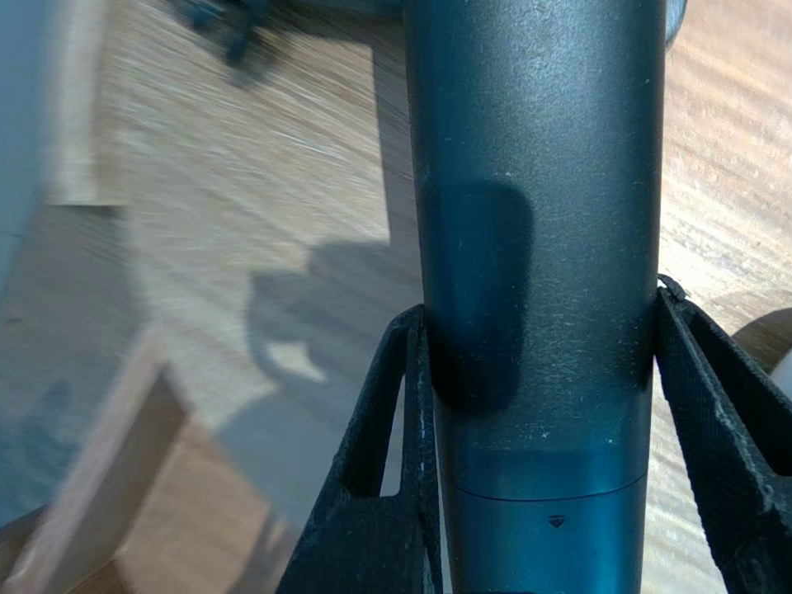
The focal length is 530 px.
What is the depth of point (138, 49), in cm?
18.9
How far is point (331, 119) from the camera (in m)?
0.193
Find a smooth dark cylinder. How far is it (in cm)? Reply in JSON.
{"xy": [538, 71], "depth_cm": 8.8}
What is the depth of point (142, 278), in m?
0.194
